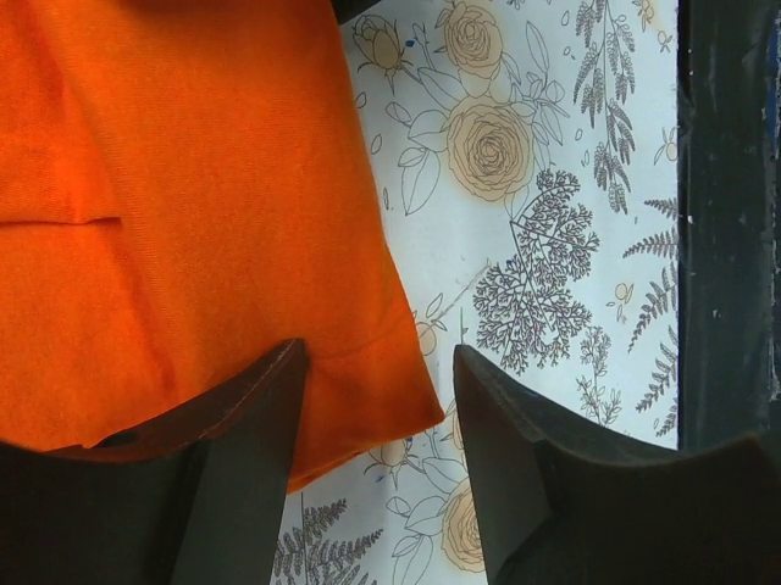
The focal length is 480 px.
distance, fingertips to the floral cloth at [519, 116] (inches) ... 4.5
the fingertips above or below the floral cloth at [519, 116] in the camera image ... below
